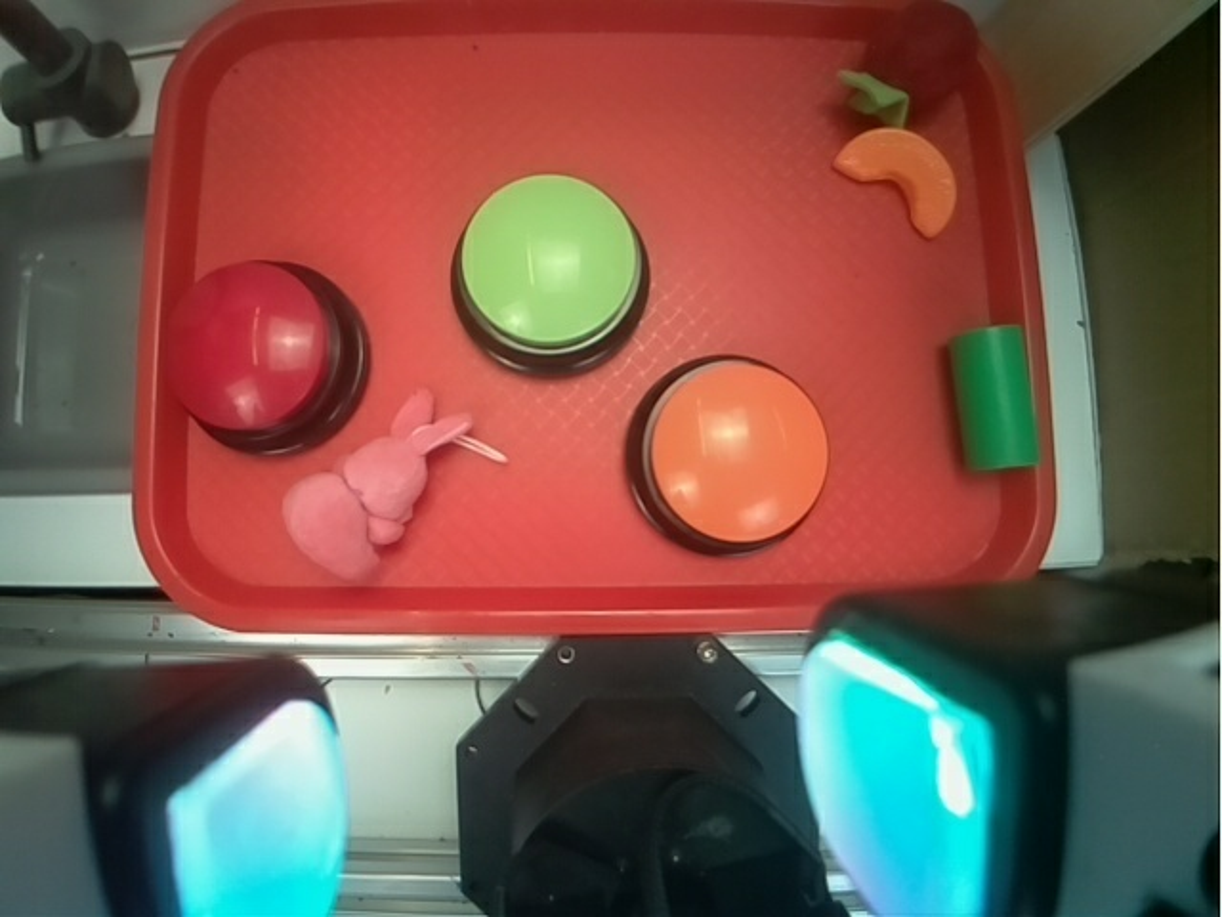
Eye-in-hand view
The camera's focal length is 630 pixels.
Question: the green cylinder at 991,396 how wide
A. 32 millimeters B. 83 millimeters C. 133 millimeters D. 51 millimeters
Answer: A

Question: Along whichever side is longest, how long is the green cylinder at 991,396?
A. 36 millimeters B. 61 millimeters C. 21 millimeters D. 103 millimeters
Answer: B

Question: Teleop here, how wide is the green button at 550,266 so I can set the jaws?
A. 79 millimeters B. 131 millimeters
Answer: A

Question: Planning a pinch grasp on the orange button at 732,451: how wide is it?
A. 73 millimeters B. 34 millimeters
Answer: A

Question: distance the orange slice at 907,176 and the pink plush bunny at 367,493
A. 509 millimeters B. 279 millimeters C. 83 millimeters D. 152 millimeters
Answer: B

